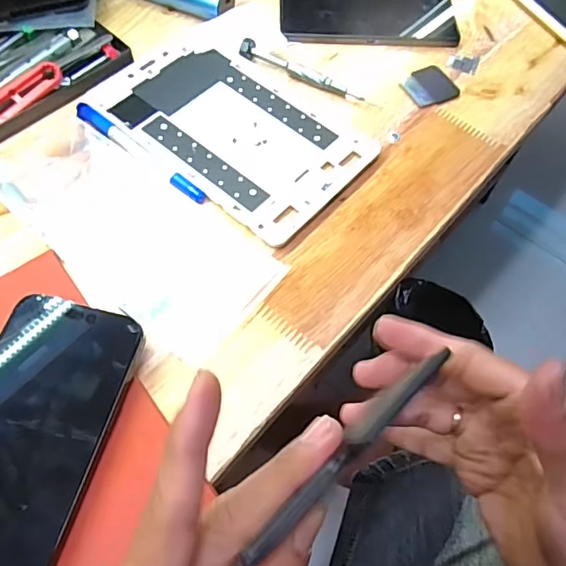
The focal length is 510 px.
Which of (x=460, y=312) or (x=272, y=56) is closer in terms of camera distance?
(x=272, y=56)

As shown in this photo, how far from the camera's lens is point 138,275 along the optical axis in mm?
337

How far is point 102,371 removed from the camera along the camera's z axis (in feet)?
0.933

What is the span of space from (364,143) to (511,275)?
856mm

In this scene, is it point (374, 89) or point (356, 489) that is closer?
point (374, 89)

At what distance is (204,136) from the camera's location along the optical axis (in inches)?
15.33

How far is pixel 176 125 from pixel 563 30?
356mm

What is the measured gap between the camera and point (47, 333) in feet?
0.958

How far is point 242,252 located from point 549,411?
0.715 feet

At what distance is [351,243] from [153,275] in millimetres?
136

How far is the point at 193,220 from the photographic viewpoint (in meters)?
0.358

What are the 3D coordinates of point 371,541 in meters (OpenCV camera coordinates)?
(0.076, 0.222, 0.440)

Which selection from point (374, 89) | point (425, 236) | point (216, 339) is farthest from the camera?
point (374, 89)

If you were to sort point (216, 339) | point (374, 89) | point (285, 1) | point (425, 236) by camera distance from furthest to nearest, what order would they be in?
point (285, 1)
point (374, 89)
point (425, 236)
point (216, 339)

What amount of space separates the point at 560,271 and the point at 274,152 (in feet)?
3.139

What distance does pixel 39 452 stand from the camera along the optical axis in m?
0.264

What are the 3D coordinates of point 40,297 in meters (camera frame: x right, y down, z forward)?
(-0.145, 0.009, 0.307)

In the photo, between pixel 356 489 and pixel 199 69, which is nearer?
pixel 199 69

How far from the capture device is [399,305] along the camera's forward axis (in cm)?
85.2

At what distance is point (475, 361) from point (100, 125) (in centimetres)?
30.9

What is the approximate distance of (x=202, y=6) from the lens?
17.35 inches

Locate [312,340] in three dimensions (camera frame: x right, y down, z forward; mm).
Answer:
(18, 36, 322)

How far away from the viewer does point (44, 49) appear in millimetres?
410
